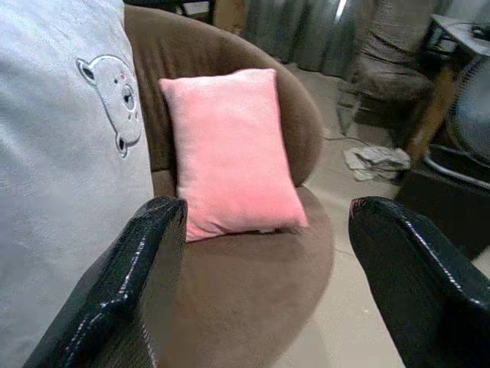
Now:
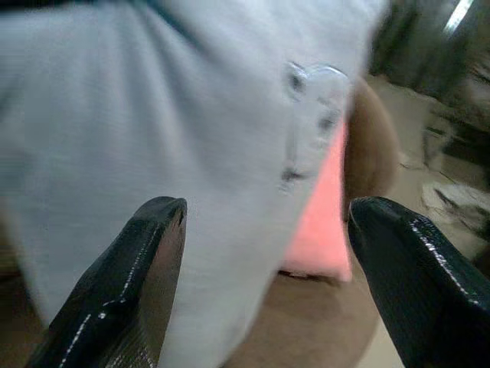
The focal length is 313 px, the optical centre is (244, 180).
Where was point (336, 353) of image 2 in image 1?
[308, 283]
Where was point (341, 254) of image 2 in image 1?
[296, 204]
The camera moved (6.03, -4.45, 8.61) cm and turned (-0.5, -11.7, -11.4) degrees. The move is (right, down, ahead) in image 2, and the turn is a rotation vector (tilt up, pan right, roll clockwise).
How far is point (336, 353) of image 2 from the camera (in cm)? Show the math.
Match in image 1: (308, 283)
Lens distortion: small
Without the rotation = (308, 283) rotated by (0.5, 11.7, 11.4) degrees = (354, 304)
Shift in y = 304 - 353 = -49 px
Pixels from centre = 304 - 180 = 124 px
Depth = (focal length * move down - pixels from centre * move ahead) / shift = (313 * (-4.45) - 124 * 8.61) / (-49) = (-1392.85 - 1067.64) / (-49) = -2460.49 / (-49) = 50.2 cm
